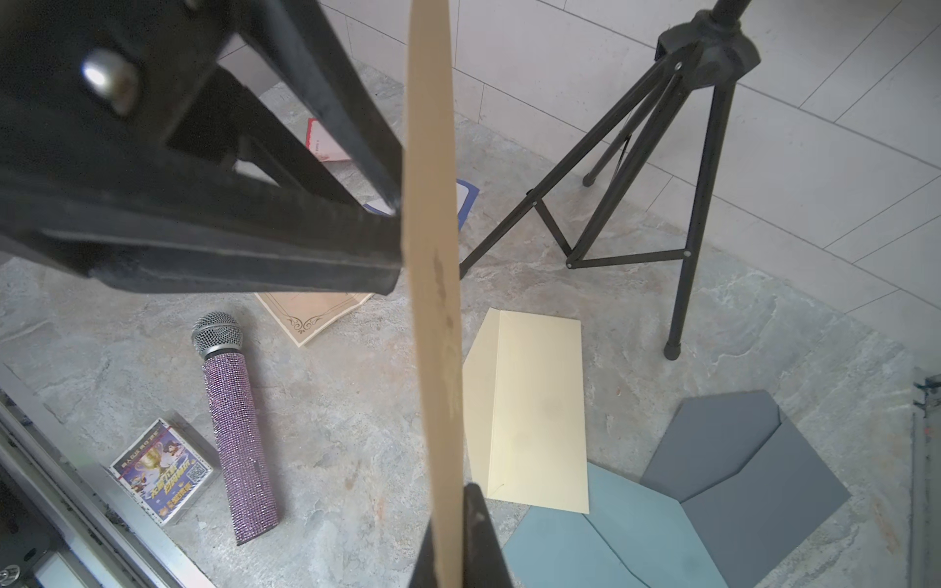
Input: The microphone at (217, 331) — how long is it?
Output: Approx. 23.3 cm.
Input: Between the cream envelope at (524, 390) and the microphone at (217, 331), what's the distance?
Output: Approx. 37.2 cm.
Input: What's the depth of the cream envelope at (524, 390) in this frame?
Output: Approx. 41.9 cm.
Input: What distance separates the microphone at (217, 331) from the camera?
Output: Approx. 38.2 cm.
